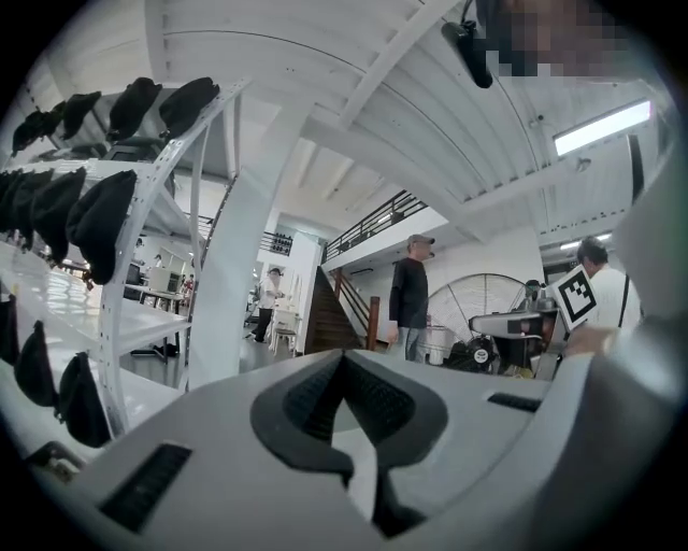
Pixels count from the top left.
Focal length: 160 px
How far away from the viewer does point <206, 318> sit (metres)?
It's 0.57 metres away.

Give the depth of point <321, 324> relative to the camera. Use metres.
Close to 3.90 metres.

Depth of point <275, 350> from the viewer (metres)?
Estimated at 2.58 metres.

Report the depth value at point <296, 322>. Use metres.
Depth: 3.12 metres.

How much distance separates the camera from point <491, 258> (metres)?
Looks like 2.54 metres.

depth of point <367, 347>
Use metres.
I'd estimate 3.53 metres.

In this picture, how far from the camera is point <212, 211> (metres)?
Close to 5.41 metres.

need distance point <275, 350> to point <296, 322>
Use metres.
It's about 0.70 metres.

